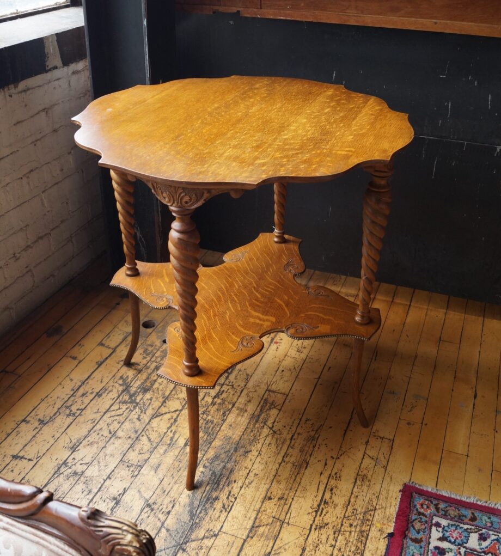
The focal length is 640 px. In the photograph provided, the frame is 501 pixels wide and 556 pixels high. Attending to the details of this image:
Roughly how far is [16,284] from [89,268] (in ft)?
1.55

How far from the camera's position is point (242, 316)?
79.0 inches

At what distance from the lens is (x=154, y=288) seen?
2139 mm

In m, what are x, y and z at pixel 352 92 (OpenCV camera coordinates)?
(0.34, -0.62, 2.13)

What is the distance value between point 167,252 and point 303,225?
625mm

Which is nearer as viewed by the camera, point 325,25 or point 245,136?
point 245,136

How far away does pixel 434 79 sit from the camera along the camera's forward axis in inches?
95.7

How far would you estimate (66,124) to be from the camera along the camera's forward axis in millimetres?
2637

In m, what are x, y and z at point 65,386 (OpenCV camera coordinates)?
(-0.66, 0.39, 2.27)

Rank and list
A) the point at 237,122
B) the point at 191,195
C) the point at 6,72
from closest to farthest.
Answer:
the point at 191,195 → the point at 237,122 → the point at 6,72

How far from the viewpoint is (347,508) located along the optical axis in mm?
1835

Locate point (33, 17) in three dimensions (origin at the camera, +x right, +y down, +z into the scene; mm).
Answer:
(-891, -1069, 2623)

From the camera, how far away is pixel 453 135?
8.20 feet

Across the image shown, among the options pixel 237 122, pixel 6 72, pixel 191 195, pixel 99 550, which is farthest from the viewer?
pixel 6 72

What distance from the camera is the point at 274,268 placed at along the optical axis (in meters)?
2.29

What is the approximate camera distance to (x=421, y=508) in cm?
183

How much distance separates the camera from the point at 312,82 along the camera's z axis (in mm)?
2223

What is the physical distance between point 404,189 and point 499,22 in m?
0.73

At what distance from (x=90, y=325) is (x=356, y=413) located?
1129mm

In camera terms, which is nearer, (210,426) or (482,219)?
(210,426)

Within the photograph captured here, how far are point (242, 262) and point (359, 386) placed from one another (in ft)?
2.01

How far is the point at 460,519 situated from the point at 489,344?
2.97 feet

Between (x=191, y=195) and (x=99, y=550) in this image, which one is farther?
(x=191, y=195)
